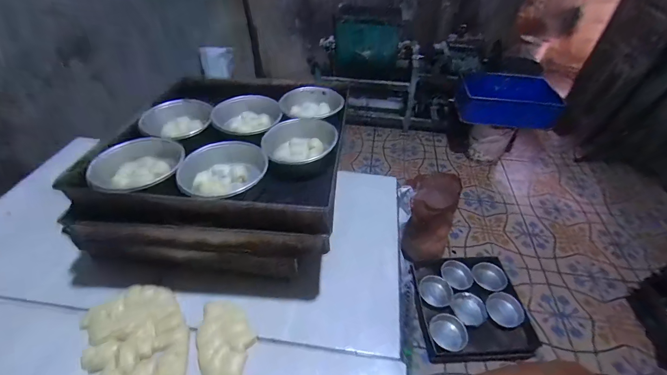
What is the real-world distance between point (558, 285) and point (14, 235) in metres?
2.234

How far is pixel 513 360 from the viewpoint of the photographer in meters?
1.377

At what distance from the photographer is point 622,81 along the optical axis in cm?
197.7

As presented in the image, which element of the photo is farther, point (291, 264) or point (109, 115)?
point (109, 115)

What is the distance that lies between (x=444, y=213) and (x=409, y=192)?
1.425 ft

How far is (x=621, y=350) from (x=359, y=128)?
7.029 ft

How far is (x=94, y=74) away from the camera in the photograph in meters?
1.424

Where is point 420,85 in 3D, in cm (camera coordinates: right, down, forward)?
(72.9, -85.0, 253.2)

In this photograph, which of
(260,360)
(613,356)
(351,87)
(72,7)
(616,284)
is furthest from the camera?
(351,87)

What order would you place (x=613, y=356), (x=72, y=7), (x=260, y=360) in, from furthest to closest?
(x=613, y=356) > (x=72, y=7) > (x=260, y=360)

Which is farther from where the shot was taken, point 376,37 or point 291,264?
point 376,37

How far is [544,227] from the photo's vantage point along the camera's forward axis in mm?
1937

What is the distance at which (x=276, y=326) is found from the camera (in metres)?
0.592

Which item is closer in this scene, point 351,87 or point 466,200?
point 466,200

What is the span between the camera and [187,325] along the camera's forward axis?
580mm

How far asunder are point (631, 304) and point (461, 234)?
0.905 metres

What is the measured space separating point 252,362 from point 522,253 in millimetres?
1819

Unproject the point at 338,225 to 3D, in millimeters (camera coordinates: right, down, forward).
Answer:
(13, 94, 754)

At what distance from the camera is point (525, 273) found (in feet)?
5.564

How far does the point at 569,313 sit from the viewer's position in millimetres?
1539

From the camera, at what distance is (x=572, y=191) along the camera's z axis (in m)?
2.194

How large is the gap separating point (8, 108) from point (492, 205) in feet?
8.270

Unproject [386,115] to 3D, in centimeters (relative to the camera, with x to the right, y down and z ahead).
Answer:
(46.4, -63.5, 267.4)
